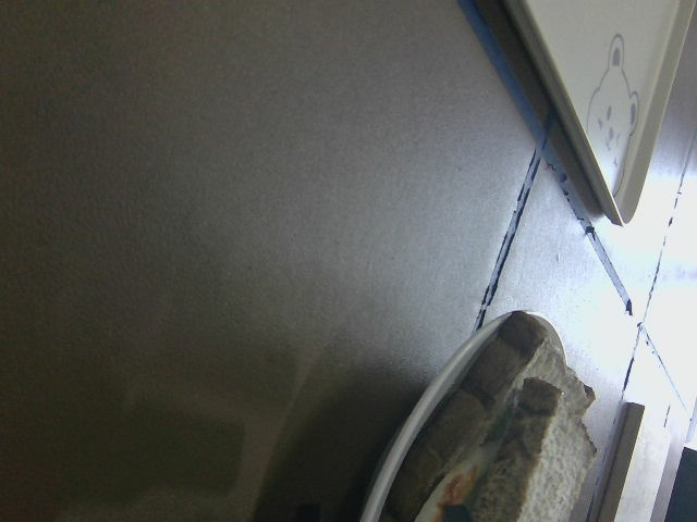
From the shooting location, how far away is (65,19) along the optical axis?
104 millimetres

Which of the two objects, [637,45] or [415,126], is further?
[637,45]

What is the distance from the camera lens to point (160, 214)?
0.416ft

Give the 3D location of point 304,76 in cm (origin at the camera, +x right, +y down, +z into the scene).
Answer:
(-1.4, -5.7, 15.3)

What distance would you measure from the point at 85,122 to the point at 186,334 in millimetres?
59

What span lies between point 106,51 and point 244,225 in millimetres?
55

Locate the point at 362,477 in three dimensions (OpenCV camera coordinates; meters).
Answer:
(0.005, 0.089, 0.211)

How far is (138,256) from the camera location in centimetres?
12.4

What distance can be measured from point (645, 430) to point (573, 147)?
451 millimetres

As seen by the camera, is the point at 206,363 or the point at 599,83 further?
the point at 599,83

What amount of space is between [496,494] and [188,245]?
14.0 centimetres

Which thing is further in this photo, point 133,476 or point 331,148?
point 331,148

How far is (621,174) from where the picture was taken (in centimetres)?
40.7

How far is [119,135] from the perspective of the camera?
0.116 m

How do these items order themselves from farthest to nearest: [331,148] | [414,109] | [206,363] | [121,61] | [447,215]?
[447,215] > [414,109] > [331,148] > [206,363] > [121,61]

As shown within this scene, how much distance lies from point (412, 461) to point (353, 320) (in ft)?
0.199

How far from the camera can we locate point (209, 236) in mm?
138

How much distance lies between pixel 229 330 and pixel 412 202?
94mm

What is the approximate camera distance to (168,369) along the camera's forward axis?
0.136 meters

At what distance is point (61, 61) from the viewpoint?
10.5 centimetres

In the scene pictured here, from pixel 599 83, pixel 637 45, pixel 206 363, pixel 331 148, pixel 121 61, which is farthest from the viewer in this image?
pixel 637 45

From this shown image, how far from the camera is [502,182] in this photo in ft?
0.853

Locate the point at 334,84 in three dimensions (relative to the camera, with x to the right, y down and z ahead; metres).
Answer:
(-0.005, -0.058, 0.163)
